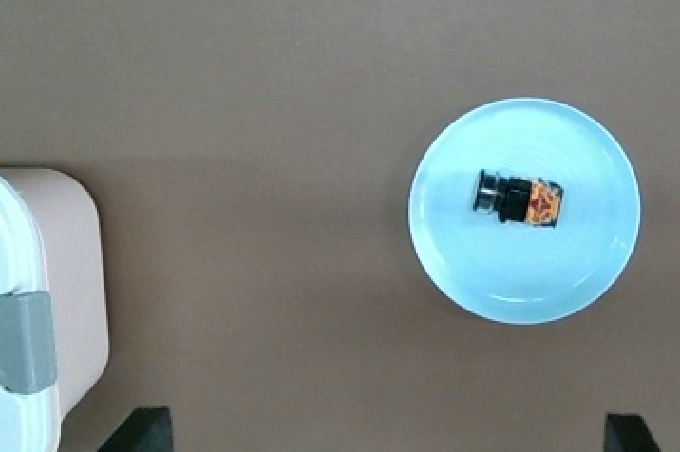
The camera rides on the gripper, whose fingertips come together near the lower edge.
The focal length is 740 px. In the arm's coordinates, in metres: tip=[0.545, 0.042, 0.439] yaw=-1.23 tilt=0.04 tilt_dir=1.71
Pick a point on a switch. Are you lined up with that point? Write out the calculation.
Switch: pixel (515, 202)
Going straight down, the gripper lands at: (446, 179)
Error right in the image ≈ 0.054 m
Error up in the image ≈ -0.016 m
Image right, in the arm's axes = (cos(yaw), sin(yaw)) = (cos(-1.23), sin(-1.23)) = (0.334, -0.942)
Image up, in the arm's axes = (-sin(yaw), cos(yaw)) = (0.942, 0.334)
Move = error right × image right + error up × image up = 0.054 × (0.334, -0.942) + (-0.016) × (0.942, 0.334) = (0.003, -0.056) m
New position = tip + move = (0.545, 0.042) + (0.003, -0.056) = (0.548, -0.014) m
Distance to move = √(0.003² + (-0.056)²) = 0.056 m
Lined up (within 0.02 m)? 0.056 ≥ 0.02, so no
